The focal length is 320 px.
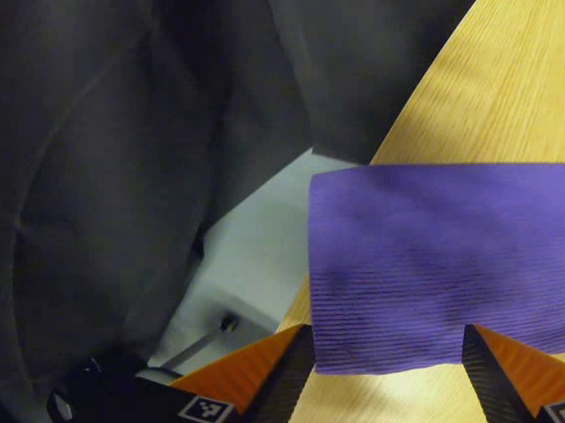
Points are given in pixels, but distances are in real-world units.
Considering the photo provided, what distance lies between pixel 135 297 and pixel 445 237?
2.088ft

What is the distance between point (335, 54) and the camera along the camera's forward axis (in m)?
0.60

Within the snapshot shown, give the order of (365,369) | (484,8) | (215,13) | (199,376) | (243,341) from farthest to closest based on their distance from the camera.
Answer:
(243,341), (215,13), (484,8), (365,369), (199,376)

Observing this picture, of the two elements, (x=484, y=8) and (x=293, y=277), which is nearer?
(x=484, y=8)

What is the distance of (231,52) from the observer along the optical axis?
1.852 ft

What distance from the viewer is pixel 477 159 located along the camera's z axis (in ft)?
0.59

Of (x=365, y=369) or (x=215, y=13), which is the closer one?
(x=365, y=369)

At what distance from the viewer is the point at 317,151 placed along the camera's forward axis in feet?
3.20

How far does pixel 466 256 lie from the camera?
0.16 m

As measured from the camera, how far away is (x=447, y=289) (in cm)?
16.0

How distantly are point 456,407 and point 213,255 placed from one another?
2.882 feet

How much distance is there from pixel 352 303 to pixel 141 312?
0.65 meters

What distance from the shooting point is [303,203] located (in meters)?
0.94

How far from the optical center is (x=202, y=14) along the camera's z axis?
480mm

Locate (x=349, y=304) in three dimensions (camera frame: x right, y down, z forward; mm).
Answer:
(36, 62, 173)

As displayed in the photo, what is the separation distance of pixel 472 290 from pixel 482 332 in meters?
0.05

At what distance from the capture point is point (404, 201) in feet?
0.60

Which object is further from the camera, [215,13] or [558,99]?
[215,13]

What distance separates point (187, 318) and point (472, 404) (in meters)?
0.92

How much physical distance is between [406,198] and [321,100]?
0.66m

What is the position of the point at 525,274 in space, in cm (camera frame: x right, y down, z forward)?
(14.4, 4.7, 14.7)

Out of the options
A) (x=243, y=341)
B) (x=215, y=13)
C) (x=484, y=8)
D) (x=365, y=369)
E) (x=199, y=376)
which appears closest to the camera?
(x=199, y=376)

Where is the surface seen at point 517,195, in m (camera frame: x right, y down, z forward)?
(0.148, -0.012, 0.161)
